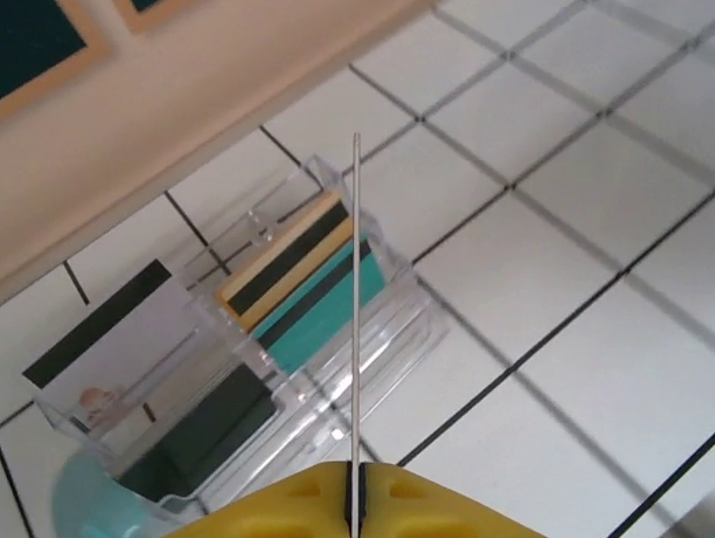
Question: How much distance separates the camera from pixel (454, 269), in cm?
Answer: roughly 37.4 cm

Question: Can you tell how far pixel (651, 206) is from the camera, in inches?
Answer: roughly 14.7 in

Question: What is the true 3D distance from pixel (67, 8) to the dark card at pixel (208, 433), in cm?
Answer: roughly 29.9 cm

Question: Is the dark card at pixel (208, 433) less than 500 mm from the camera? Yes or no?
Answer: yes

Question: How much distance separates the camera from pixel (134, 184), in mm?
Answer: roughly 468 mm

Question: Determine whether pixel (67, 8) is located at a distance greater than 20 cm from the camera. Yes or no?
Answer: yes

